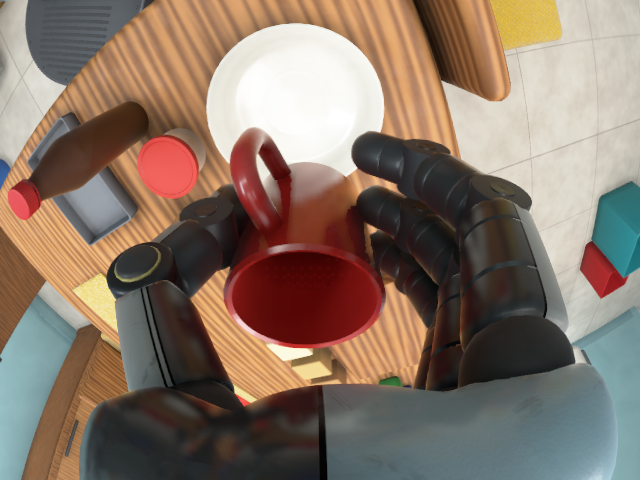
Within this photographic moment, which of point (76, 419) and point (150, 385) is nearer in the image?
point (150, 385)

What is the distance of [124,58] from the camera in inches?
10.92

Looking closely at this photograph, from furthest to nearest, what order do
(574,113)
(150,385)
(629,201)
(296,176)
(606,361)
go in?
(606,361)
(629,201)
(574,113)
(296,176)
(150,385)

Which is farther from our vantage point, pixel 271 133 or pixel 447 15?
pixel 271 133

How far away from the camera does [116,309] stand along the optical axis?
8.4 cm

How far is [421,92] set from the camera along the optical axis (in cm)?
32.4

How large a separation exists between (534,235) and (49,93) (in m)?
1.67

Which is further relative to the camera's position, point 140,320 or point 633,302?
point 633,302

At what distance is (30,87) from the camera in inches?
31.78

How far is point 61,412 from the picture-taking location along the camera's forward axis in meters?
1.20

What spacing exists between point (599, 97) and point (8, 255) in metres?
3.37

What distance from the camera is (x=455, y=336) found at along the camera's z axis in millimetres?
79

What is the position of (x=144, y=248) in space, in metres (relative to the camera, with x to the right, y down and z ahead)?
(-0.065, 0.003, 0.098)

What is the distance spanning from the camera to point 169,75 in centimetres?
30.1

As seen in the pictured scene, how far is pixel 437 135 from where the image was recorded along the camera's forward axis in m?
0.36

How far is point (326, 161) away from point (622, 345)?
3.88m

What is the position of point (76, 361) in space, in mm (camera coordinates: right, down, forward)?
(-1833, 915, 1585)

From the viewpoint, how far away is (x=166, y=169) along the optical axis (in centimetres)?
32.6

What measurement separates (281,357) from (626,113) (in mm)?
2008

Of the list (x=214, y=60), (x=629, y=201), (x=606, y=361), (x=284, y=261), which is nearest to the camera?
(x=284, y=261)

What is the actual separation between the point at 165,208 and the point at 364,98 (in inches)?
13.05

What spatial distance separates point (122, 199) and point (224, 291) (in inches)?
14.71

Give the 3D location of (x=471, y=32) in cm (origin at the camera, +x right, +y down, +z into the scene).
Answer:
(15.0, -20.5, 21.8)
